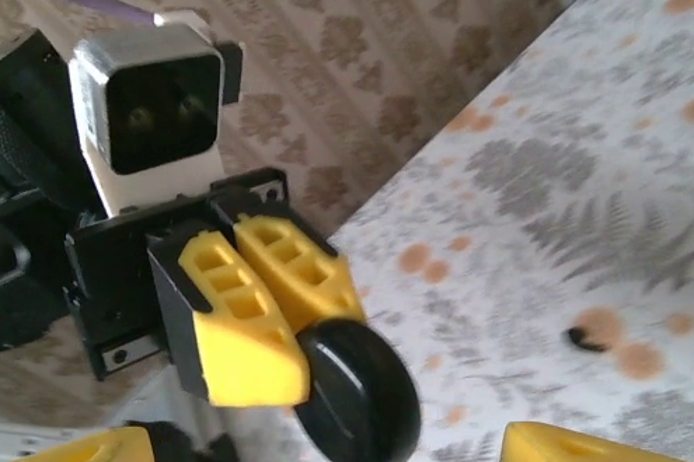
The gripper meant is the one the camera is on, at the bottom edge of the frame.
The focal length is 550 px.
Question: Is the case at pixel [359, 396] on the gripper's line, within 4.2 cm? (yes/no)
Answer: Yes.

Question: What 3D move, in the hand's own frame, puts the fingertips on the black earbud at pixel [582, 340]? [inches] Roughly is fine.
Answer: Right 8 in, down 7 in, forward 11 in.

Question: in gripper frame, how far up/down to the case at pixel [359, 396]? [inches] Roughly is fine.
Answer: Down 1 in.

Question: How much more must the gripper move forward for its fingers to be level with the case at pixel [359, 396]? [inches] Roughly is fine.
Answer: About 2 in.

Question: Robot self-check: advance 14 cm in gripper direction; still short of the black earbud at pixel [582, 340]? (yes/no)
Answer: Yes.

